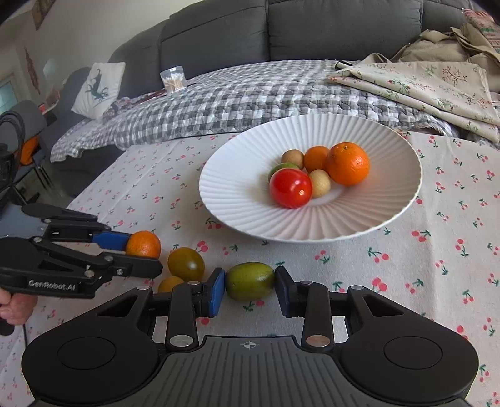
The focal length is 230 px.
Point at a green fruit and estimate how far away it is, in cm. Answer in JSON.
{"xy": [249, 281], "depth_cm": 13.1}
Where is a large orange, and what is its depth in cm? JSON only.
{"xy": [346, 163], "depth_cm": 18.7}
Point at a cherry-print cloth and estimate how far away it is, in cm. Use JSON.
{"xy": [434, 260], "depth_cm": 13.8}
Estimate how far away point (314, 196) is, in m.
0.21
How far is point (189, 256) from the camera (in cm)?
18.1
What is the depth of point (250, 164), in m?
0.26
